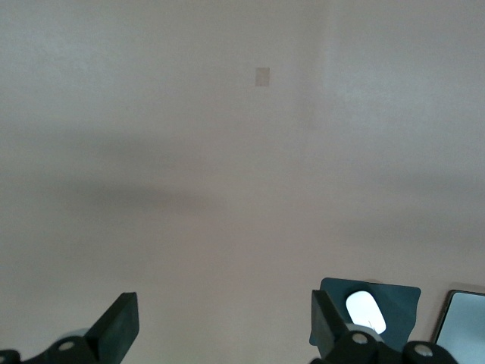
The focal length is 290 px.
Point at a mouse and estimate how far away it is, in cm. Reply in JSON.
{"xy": [365, 311], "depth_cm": 57.0}
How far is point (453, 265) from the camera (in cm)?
57.6
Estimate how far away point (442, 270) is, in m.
0.578
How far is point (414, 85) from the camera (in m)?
0.490
